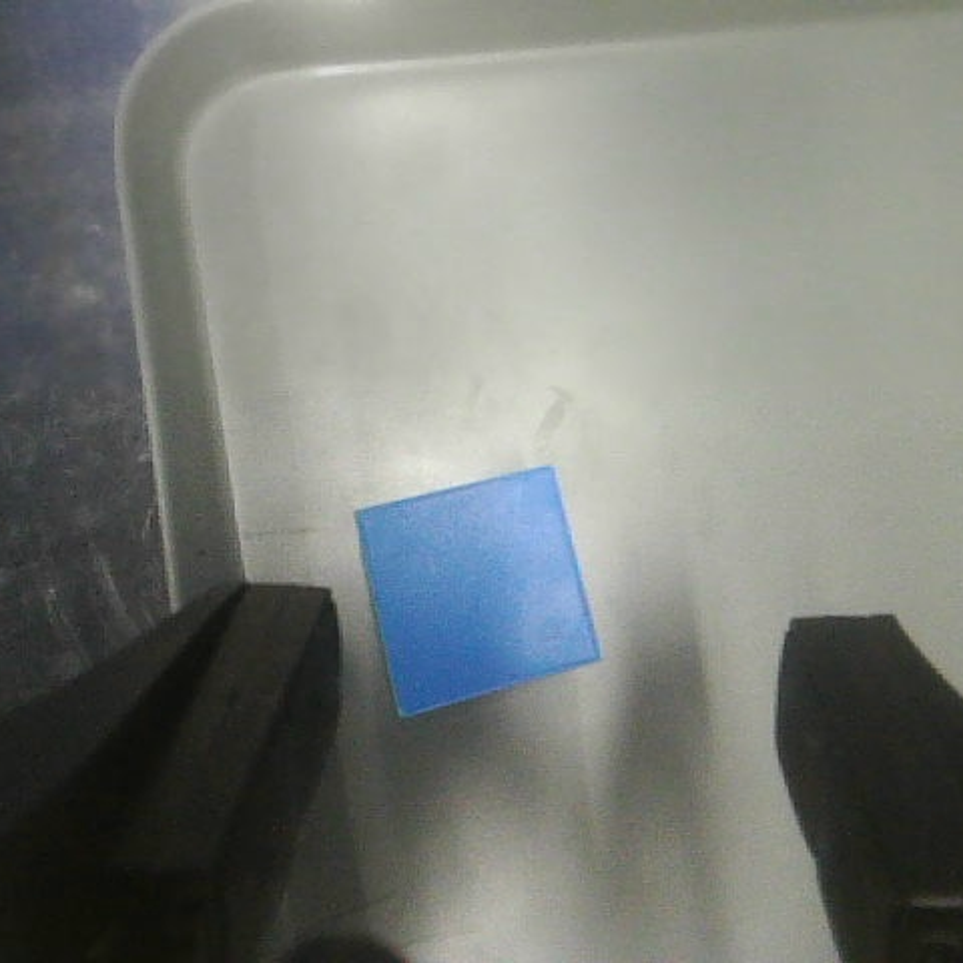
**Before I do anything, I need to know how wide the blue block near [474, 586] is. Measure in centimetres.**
Around 3.5 cm.

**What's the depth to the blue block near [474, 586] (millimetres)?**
Around 166 mm.

